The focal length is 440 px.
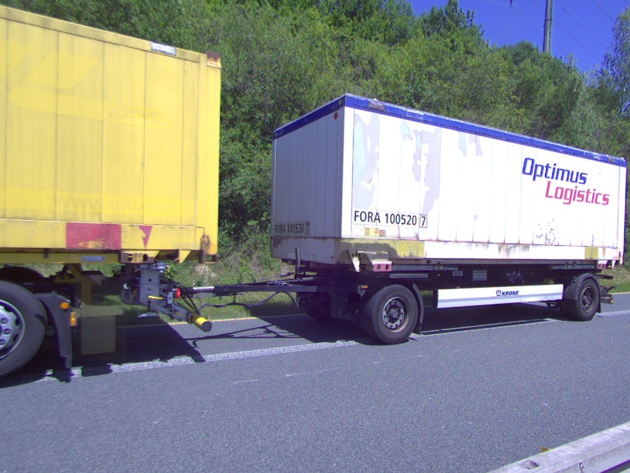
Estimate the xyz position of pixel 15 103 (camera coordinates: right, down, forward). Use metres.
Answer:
(-2.86, -1.22, 4.38)

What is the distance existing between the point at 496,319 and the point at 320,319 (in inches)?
136

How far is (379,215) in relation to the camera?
703 centimetres

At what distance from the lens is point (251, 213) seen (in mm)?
5468

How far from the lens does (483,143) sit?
7.36 metres

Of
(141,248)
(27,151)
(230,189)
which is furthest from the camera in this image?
(230,189)

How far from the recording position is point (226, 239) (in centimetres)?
533

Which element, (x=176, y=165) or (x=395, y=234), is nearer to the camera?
(x=176, y=165)

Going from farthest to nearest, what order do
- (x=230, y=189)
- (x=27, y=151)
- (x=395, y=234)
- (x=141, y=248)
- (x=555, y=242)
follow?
(x=555, y=242) → (x=395, y=234) → (x=230, y=189) → (x=141, y=248) → (x=27, y=151)

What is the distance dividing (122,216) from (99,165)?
0.55 m

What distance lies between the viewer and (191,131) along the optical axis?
5.11m

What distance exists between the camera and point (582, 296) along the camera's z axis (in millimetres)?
9490

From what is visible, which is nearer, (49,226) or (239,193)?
(49,226)

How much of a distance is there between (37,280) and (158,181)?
167 cm

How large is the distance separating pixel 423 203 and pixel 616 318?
18.2 feet

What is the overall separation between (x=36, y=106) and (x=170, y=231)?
5.55 feet

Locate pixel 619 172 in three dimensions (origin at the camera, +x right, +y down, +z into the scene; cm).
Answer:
(683, -139, 952)

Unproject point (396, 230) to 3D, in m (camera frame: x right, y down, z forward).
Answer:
(1.24, -0.09, 6.60)

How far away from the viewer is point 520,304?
10676 mm

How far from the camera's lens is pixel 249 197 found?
5.45 meters

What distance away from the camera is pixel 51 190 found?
4.49m

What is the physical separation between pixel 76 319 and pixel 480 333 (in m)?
5.80

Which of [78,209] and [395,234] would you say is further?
[395,234]
